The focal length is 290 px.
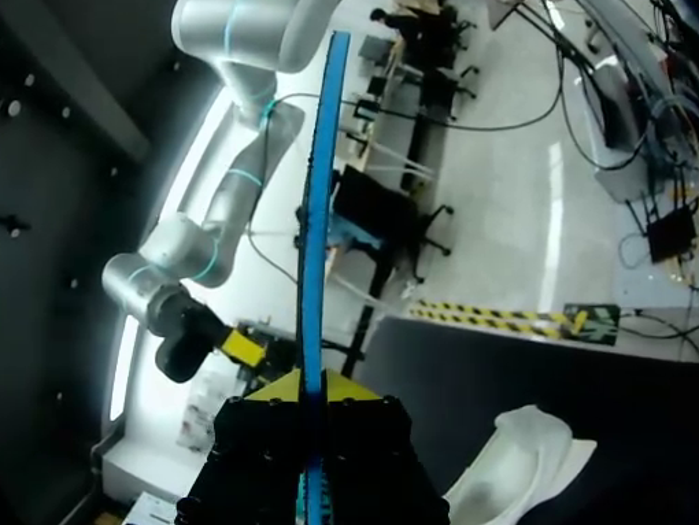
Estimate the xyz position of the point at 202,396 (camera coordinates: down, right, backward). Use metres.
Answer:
(1.546, -1.628, -2.723)

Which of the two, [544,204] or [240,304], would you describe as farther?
[240,304]

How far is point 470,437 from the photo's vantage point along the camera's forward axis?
0.338 m

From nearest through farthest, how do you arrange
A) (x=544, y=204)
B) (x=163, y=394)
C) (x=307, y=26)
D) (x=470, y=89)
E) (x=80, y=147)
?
(x=307, y=26), (x=544, y=204), (x=80, y=147), (x=470, y=89), (x=163, y=394)

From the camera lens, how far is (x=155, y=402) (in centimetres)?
262.5

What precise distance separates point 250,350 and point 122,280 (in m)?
0.285

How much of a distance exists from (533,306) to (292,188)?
8.942 ft

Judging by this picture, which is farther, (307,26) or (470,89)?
(470,89)

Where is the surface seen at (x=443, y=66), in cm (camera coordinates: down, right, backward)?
(-227.4, 117.9, -271.2)

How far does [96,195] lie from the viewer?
2.064 m

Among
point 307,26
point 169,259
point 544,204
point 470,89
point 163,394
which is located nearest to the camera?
point 307,26

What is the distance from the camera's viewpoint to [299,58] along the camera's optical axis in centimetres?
26.2

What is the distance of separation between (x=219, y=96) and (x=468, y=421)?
340.2 cm

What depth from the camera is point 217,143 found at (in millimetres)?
3045

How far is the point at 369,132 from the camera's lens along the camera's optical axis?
9.666ft

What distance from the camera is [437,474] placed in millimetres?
353

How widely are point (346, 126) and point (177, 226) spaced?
318.2 centimetres

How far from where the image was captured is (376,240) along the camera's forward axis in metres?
2.281

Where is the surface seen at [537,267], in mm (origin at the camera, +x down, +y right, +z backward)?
(27, 915, -1185)

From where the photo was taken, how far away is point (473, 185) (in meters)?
2.007

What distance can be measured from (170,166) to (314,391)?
3.275m

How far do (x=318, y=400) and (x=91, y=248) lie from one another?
343.7 centimetres

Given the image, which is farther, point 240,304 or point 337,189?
point 240,304
